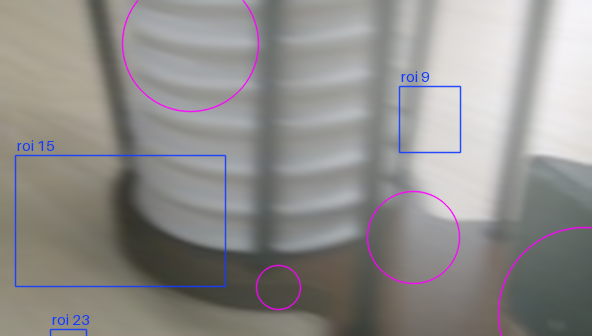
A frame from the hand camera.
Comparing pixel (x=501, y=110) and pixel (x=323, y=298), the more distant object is pixel (x=501, y=110).
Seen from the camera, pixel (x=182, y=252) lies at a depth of 0.220 m.
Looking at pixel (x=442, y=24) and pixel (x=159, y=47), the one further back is pixel (x=442, y=24).
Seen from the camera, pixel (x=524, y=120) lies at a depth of 0.212 m.
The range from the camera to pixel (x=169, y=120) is 0.203 m.
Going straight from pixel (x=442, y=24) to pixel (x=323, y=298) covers 0.276 m.
